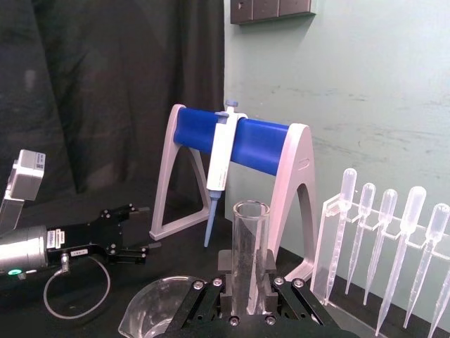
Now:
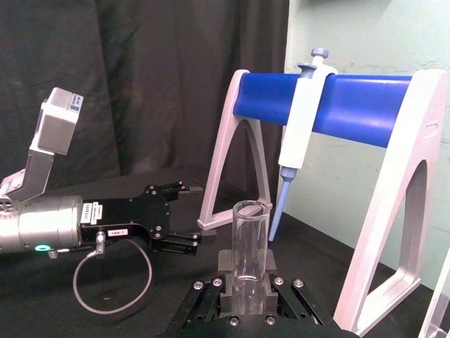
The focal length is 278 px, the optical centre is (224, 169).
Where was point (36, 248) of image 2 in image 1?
[9, 272]
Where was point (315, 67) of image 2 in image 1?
[228, 116]
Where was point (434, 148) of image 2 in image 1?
[310, 175]
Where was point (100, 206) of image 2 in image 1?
[63, 232]
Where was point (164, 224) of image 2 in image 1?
[118, 242]
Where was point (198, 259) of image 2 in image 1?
[148, 267]
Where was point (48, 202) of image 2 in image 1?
[17, 234]
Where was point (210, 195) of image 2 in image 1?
[159, 210]
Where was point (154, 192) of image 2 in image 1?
[108, 215]
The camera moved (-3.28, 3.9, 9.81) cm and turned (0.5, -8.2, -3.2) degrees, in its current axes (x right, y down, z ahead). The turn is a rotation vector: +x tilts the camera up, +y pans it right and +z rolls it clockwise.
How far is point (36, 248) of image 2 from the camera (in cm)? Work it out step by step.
Same point in image 1: (9, 272)
Lens distortion: small
With the camera's turn undone = (9, 272) rotated by (-0.5, 8.2, 3.2) degrees = (61, 255)
Parallax in x = 61 - 36 = 25 px
Pixels from centre = 61 - 224 = -163 px
Depth = (focal length * move right - pixels from centre * move ahead) / parallax = (278 * (-3.28) - (-163) * 9.81) / 25 = (-911.84 - (-1599.03)) / 25 = 687.19 / 25 = 27.5 cm
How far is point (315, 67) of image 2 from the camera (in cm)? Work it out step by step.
Same point in image 1: (228, 116)
Lens distortion: small
With the camera's turn undone = (228, 116) rotated by (-0.5, 8.2, 3.2) degrees = (271, 119)
Parallax in y = 119 - 67 = 52 px
Pixels from centre = 119 - 169 = -50 px
Depth = (focal length * move down - pixels from centre * move ahead) / parallax = (278 * 3.9 - (-50) * 9.81) / 52 = (1084.2 - (-490.5)) / 52 = 1574.7 / 52 = 30.3 cm
